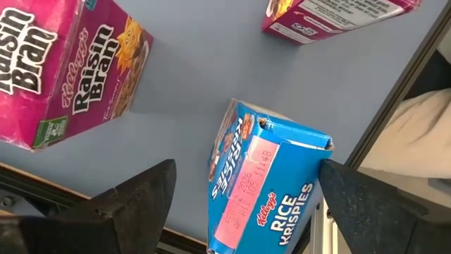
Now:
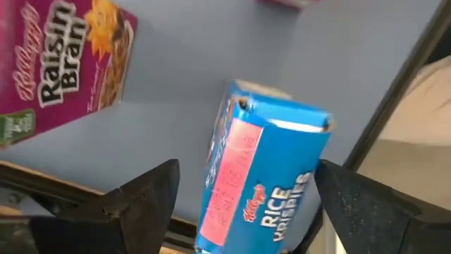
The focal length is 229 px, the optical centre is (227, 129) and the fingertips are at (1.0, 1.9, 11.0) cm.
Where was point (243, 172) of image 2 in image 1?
[260, 181]
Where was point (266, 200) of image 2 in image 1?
[277, 206]
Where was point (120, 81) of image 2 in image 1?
[132, 93]
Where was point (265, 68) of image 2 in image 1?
[264, 92]
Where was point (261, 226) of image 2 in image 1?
[271, 229]
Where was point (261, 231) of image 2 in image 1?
[270, 235]
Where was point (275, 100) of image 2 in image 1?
[288, 122]
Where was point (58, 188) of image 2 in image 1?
[54, 193]
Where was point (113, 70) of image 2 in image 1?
[128, 83]
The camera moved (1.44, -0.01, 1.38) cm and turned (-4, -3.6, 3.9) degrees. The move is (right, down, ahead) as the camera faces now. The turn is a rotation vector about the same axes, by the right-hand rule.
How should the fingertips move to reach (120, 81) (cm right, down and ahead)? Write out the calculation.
Match in image 1: (132, 93)
Lens distortion: small
Corrected for the turn = (132, 93) rotated by (4, 3.6, -3.9) degrees = (145, 84)
Parallax in x = 145 − 120 = 25 px
Pixels from centre = 145 − 227 = -82 px
Depth = (focal length × move right − pixels from centre × move ahead) ÷ parallax = (229 × 1.44 − (-82) × 1.38) ÷ 25 = (329.76 − (-113.16)) ÷ 25 = 442.92 ÷ 25 = 17.7 cm
Right of the camera = (x − centre x) × depth ÷ focal length = (120 − 227) × 17.7 ÷ 229 = -8.3 cm
Down from the camera = (y − centre y) × depth ÷ focal length = (81 − 129) × 17.7 ÷ 229 = -3.7 cm
Offset = (right, down, depth) − fingertips = (-8.3, -3.7, 17.7) − (1.0, 1.9, 11.0) = (-9.3, -5.6, 6.7) cm
Is that point where the fingertips would close? no
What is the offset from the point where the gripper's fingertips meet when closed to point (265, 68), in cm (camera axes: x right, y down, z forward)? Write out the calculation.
Match in image 1: (264, 92)
Lens distortion: small, but the shift is too small to rely on once the turn is undone
Depth by eye ≈ 20.2 cm
Right of the camera = (x − centre x) × depth ÷ focal length = (265 − 227) × 20.2 ÷ 229 = 3.4 cm
Down from the camera = (y − centre y) × depth ÷ focal length = (68 − 129) × 20.2 ÷ 229 = -5.4 cm
Offset = (right, down, depth) − fingertips = (3.4, -5.4, 20.2) − (1.0, 1.9, 11.0) = (2.4, -7.3, 9.2) cm
Is that point where the fingertips would close? no
